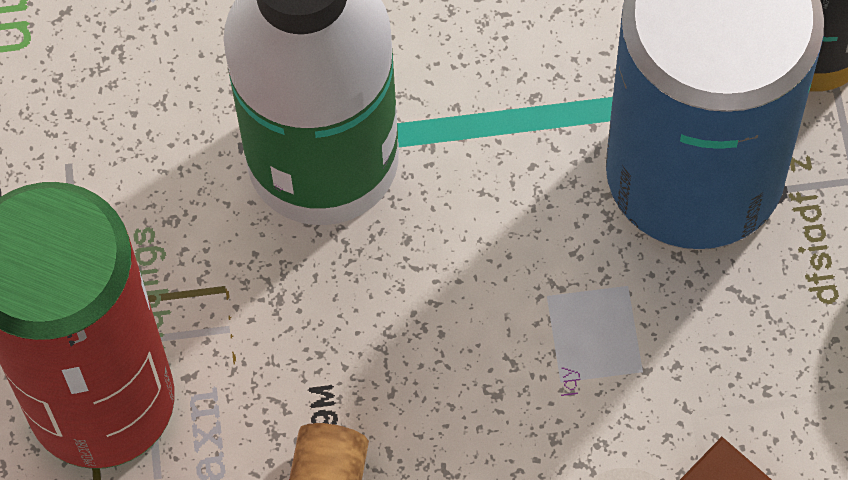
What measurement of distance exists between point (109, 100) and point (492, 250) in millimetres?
156

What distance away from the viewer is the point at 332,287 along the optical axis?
3.062ft

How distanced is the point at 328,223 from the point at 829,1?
19.8cm

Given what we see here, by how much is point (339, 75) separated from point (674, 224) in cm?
14.2

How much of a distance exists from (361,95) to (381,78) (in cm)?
1.1

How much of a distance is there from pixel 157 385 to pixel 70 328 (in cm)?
9.3

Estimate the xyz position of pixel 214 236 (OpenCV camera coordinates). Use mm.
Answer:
(-77, -1, 942)

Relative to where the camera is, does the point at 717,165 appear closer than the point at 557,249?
Yes

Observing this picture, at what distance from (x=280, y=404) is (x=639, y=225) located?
145 millimetres

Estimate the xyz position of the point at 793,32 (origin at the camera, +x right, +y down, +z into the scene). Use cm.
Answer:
(12.0, -6.7, 83.4)

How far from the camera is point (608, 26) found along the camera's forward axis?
3.195ft

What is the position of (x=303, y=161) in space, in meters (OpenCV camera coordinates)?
(-0.042, -0.027, 0.893)

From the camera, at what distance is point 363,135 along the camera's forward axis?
0.888m

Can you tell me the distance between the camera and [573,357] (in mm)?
921

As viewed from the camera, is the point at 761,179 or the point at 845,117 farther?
the point at 845,117

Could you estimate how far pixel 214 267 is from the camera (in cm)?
93.7

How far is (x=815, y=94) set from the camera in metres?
0.961

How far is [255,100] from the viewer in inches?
33.96

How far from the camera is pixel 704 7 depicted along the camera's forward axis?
838 mm

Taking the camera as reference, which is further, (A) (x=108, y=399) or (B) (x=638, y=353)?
(B) (x=638, y=353)

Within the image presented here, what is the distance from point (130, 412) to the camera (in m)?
0.867
